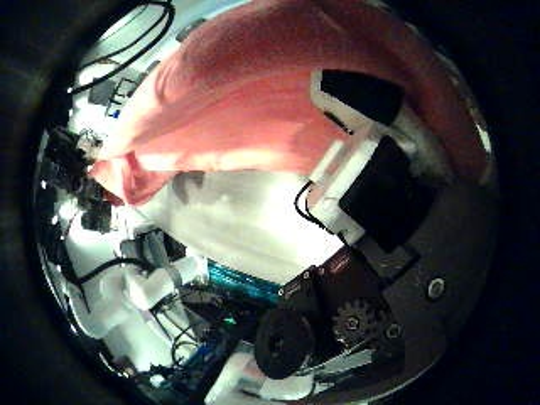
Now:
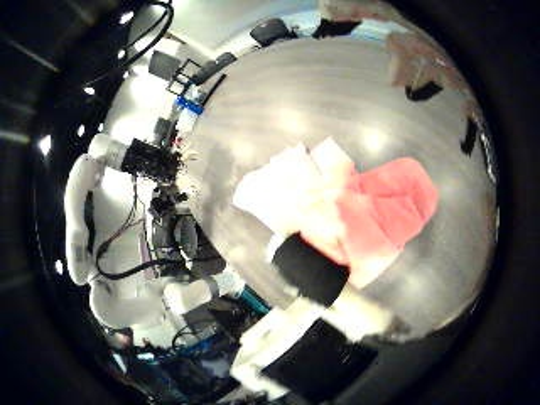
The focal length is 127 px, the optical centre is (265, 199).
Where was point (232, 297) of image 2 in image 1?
[202, 284]
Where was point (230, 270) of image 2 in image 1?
[190, 254]
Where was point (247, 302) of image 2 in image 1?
[219, 283]
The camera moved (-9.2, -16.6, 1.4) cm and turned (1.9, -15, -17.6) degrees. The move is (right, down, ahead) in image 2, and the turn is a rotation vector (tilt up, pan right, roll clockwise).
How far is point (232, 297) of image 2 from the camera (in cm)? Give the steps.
Same point in image 1: (202, 284)
Lens distortion: too large to triangulate
Depth: about 52.1 cm
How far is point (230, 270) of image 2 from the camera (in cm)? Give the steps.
Same point in image 1: (190, 254)
Lens distortion: too large to triangulate
Depth: about 53.0 cm
